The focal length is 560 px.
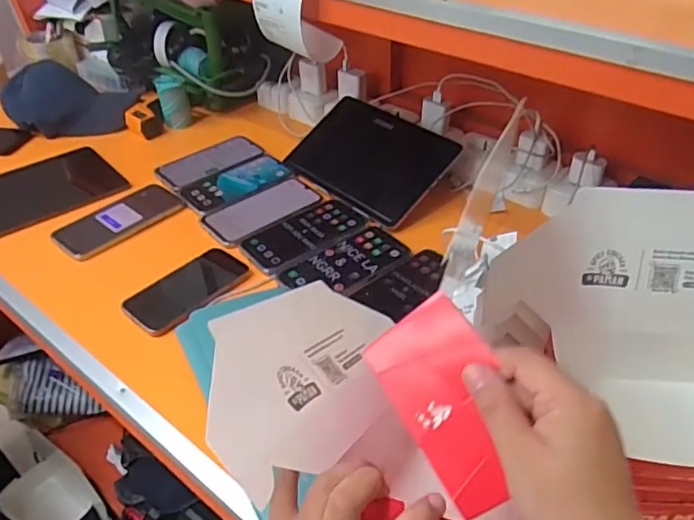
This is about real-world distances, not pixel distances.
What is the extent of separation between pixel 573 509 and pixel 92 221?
714 millimetres

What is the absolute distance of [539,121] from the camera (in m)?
0.787

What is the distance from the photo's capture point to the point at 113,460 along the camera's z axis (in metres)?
1.224

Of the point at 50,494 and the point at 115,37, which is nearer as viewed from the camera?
the point at 115,37

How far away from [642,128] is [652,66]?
0.415 meters

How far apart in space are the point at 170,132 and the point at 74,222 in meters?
0.290

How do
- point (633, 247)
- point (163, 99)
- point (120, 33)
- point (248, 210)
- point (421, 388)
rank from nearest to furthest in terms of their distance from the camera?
point (421, 388)
point (633, 247)
point (248, 210)
point (163, 99)
point (120, 33)

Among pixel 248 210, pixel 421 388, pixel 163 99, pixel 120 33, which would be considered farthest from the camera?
pixel 120 33

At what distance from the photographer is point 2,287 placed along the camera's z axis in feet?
2.207

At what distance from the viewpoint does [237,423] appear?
0.368 metres

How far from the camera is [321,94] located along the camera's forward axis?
995 millimetres

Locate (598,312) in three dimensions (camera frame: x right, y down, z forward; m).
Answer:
(0.210, 0.044, 0.468)

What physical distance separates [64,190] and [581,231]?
134.0cm

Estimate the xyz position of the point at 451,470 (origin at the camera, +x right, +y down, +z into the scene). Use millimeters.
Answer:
(57, 116, 308)

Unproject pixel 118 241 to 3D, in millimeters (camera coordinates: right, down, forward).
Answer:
(-309, -25, 755)

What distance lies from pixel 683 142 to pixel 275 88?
2.220ft

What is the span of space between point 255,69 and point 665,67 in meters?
0.735

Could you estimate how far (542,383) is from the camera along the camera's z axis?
28.2 cm

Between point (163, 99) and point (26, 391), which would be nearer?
point (163, 99)

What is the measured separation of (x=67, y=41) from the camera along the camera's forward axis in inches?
45.14

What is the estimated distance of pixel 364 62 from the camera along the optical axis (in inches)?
37.26

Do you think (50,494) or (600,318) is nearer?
(600,318)

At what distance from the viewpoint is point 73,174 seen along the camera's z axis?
1422 millimetres
